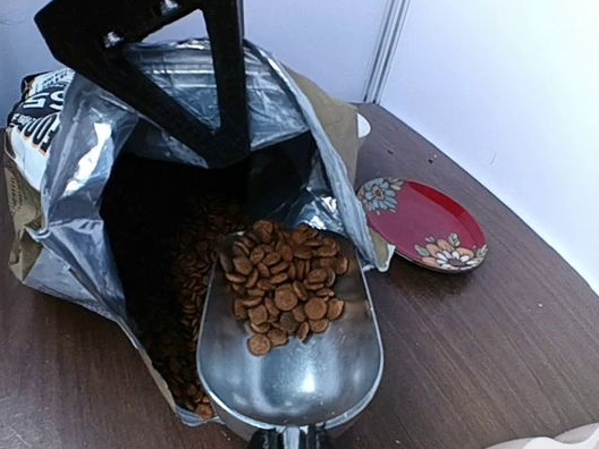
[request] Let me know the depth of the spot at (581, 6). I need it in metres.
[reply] 0.38 m
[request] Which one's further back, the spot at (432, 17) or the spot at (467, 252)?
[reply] the spot at (432, 17)
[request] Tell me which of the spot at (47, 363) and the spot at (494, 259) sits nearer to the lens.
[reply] the spot at (47, 363)
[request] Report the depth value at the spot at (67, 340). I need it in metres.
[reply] 0.23 m
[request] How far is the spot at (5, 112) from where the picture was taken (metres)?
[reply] 0.46 m
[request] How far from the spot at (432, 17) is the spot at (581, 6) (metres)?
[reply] 0.29 m
